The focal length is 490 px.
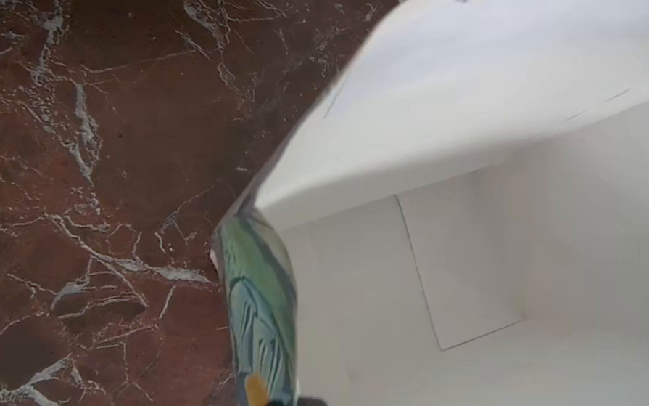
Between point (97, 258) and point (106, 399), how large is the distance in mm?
86

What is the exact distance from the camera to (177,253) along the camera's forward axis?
342mm

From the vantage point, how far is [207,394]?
340mm

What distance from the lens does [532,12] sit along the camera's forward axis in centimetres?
11.9

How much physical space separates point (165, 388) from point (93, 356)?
5.1cm

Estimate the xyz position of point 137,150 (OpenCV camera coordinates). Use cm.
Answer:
(-13.6, -3.6, 34.2)

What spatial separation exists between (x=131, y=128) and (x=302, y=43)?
0.470 feet

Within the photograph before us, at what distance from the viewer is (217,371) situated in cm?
34.2

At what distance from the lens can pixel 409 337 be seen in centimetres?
35.7

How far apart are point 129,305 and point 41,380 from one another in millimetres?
68

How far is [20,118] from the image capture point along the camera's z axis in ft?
1.08

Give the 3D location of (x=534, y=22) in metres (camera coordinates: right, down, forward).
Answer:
(0.053, -0.044, 0.124)

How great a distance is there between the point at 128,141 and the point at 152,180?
3.2cm

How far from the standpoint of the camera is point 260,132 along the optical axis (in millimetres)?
361

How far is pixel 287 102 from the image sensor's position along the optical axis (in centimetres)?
36.6

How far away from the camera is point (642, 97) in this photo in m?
0.21

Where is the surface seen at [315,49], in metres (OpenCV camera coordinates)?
(-0.008, -0.114, 0.374)

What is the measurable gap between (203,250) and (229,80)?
119 millimetres
